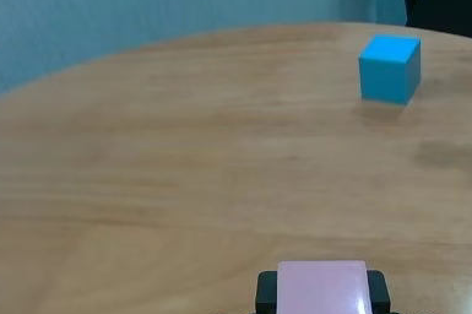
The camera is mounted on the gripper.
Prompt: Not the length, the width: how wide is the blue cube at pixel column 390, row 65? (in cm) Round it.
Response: 4

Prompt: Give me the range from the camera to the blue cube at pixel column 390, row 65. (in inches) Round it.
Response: 11

